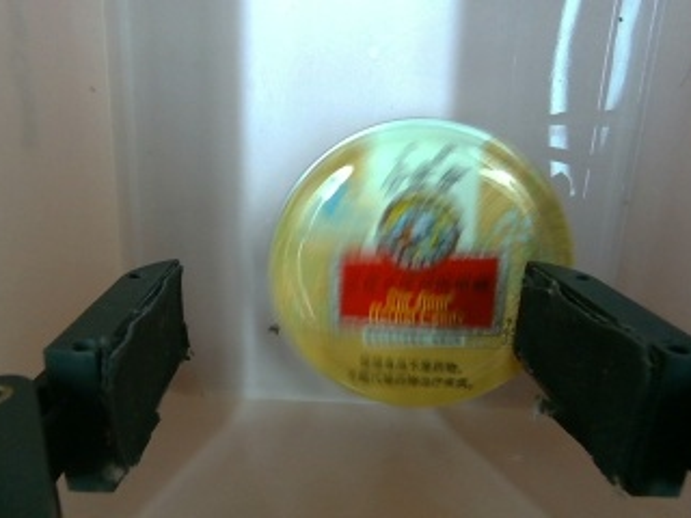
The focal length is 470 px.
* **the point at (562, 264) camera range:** 10.0 cm
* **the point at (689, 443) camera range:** 6.6 cm
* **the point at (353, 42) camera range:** 12.3 cm
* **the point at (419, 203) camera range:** 9.4 cm
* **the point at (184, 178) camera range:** 13.0 cm
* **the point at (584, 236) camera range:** 13.6 cm
